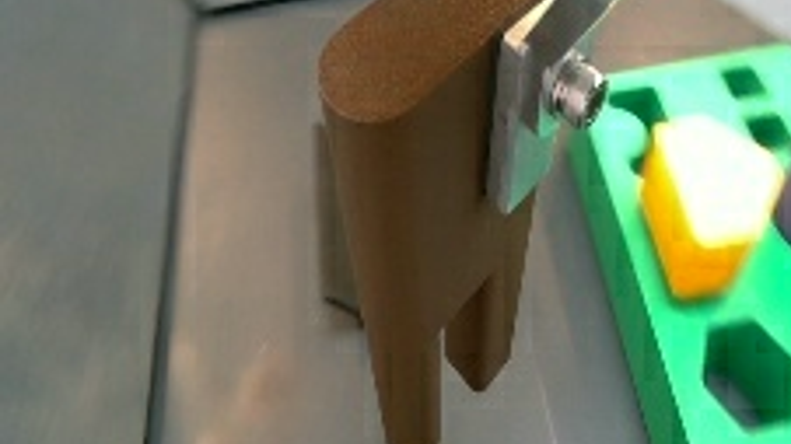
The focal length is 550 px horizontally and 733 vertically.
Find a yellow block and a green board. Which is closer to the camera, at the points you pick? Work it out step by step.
Yellow block: at (708, 194), depth ≈ 28.5 cm
Green board: at (750, 403), depth ≈ 33.2 cm
Comparison: 28.5 < 33.2
Answer: yellow block
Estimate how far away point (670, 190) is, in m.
0.297
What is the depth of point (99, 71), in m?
0.424
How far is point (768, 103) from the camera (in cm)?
38.4
